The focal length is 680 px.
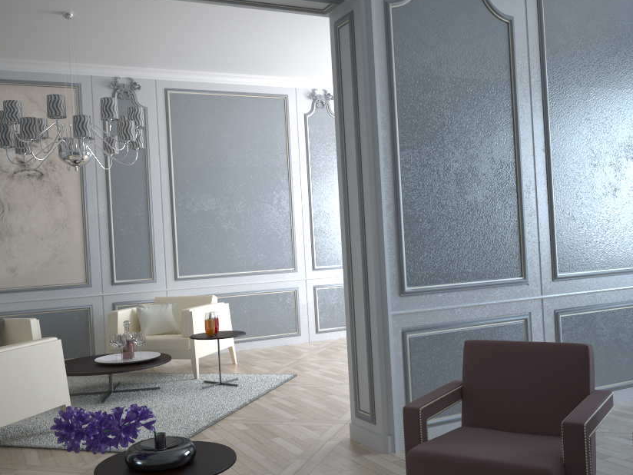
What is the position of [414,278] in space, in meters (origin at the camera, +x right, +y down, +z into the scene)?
(0.48, 0.20, 3.34)

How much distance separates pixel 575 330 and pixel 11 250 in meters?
4.58

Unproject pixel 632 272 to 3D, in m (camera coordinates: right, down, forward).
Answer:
(1.87, 0.21, 4.03)

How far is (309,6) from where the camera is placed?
11.0 feet

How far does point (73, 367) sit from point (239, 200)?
258 centimetres

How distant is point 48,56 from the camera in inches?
230

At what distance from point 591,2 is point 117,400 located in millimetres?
3935

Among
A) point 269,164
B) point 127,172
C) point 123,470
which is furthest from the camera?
point 269,164

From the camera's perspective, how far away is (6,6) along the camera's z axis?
464 cm

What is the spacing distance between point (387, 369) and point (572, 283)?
4.20 feet

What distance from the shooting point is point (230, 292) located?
6.74 meters

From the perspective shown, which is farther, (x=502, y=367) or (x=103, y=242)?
(x=103, y=242)

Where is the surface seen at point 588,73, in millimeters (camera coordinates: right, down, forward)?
(1560, -942, 3926)

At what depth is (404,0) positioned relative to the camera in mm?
3352

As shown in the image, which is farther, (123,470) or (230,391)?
(230,391)

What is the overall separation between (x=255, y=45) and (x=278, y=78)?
1135 mm

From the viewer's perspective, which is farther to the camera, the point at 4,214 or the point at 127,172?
the point at 127,172

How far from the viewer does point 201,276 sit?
6.60m

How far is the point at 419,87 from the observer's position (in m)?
3.40

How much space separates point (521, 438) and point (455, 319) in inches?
48.6

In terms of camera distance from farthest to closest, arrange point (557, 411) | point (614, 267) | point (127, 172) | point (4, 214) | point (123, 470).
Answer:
point (127, 172), point (4, 214), point (614, 267), point (557, 411), point (123, 470)

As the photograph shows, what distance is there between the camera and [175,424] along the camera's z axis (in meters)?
3.96

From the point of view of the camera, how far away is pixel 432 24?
3443 mm
